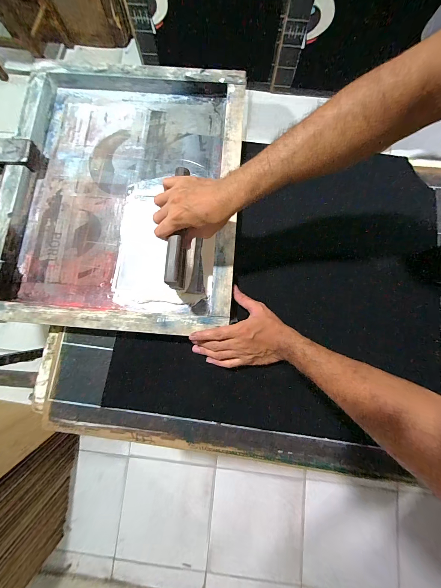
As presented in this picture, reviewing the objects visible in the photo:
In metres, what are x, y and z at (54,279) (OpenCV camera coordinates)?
(-0.327, -0.034, 0.471)

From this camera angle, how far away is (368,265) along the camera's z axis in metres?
0.531

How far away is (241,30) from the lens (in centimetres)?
100.9

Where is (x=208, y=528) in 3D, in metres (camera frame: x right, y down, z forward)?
(-0.055, 1.040, 1.195)

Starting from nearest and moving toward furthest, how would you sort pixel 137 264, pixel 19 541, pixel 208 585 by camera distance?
pixel 137 264 < pixel 19 541 < pixel 208 585

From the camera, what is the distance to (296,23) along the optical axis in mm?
974

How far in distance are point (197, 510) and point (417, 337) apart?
1.253 m

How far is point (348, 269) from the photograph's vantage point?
1.784ft

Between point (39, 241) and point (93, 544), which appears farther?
point (93, 544)

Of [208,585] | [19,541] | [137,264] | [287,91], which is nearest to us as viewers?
[137,264]

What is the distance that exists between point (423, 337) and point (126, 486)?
135.4 centimetres

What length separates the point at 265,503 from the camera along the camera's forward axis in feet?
4.026

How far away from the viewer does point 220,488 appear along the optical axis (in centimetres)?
124.3

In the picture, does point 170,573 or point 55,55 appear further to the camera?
point 55,55

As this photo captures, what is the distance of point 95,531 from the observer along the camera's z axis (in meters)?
1.166

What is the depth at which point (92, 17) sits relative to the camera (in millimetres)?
1199

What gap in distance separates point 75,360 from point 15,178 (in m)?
0.376

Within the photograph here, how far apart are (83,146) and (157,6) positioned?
1.105 meters

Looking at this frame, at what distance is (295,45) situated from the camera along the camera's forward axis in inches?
41.89

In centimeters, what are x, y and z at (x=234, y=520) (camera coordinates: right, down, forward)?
(6.1, 101.4, 120.9)

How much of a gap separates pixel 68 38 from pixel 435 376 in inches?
87.98

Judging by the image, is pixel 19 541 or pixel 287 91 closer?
pixel 19 541

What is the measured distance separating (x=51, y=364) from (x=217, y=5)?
4.862ft
